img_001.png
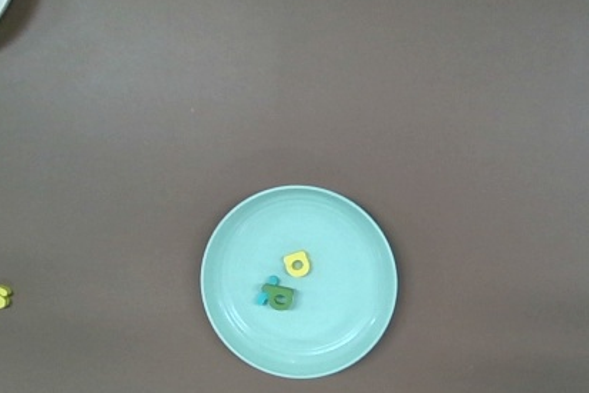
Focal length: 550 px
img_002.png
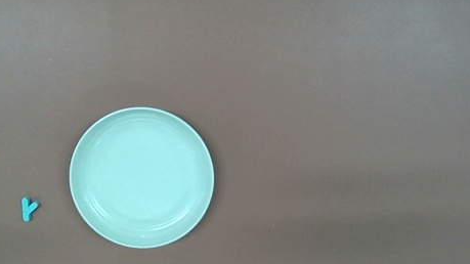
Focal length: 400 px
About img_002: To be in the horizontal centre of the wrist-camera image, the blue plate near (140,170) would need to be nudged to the right.
